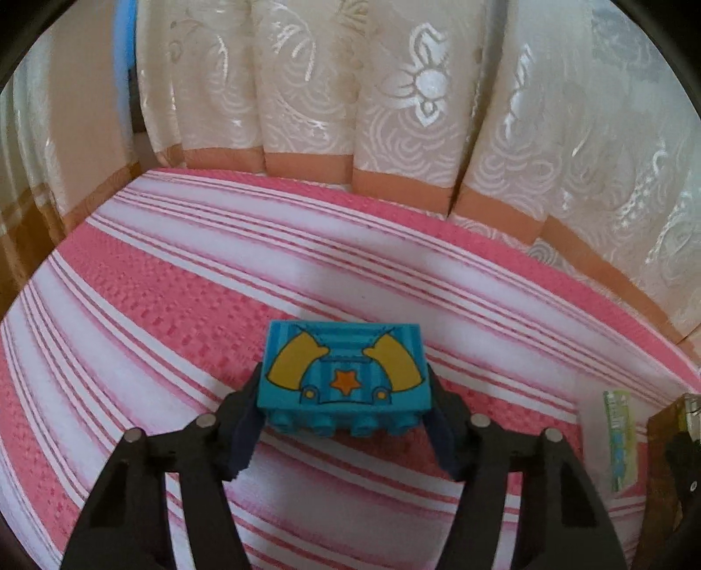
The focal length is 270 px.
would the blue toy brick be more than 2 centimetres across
Yep.
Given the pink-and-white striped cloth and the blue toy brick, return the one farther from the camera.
The pink-and-white striped cloth.
